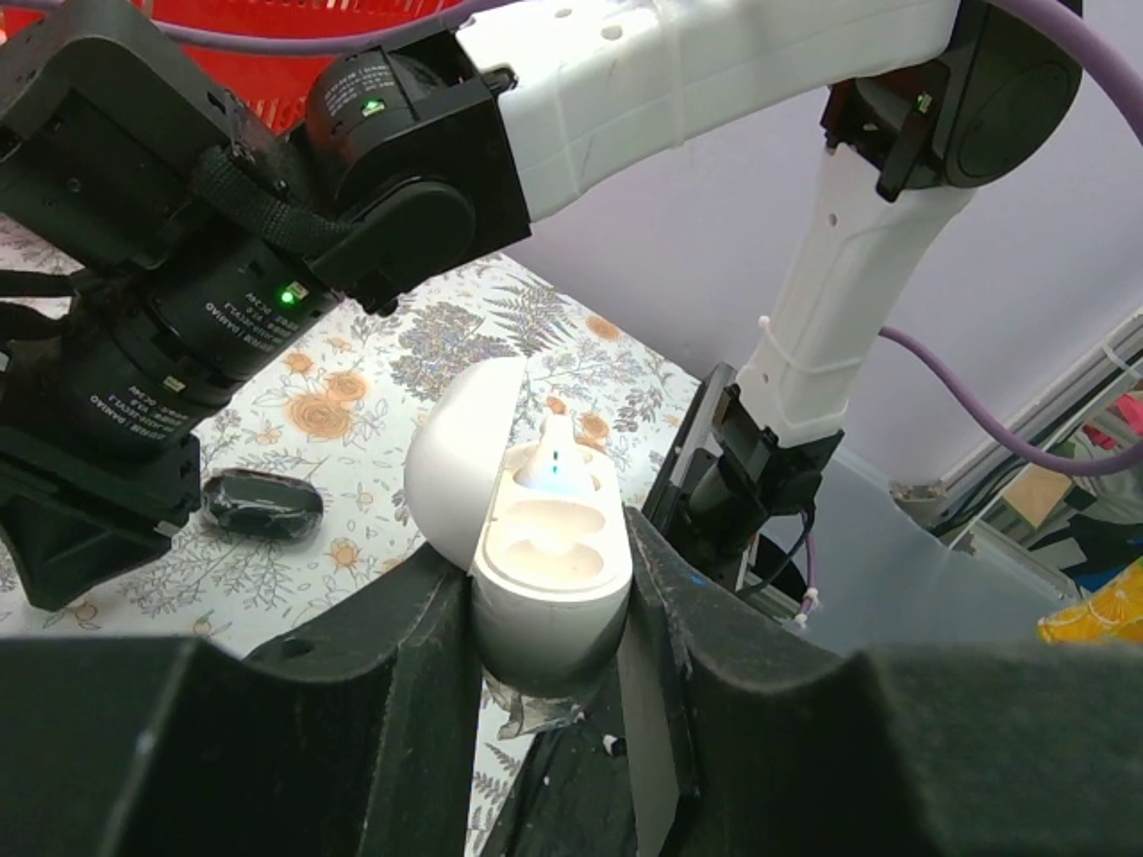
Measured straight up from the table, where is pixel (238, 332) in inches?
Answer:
7.3 in.
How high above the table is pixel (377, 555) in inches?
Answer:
0.0 in.
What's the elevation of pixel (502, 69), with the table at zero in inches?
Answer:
11.5 in.
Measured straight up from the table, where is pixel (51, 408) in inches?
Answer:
5.4 in.
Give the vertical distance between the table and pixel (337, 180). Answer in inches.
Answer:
9.7 in.
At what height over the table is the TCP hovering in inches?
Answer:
9.9 in.
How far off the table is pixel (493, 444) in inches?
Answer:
11.5 in.
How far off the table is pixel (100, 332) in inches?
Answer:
6.6 in.
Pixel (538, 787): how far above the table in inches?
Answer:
0.0 in.
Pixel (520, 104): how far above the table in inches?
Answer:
11.3 in.
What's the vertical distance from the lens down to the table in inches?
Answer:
13.9 in.
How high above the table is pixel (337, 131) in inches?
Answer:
10.1 in.
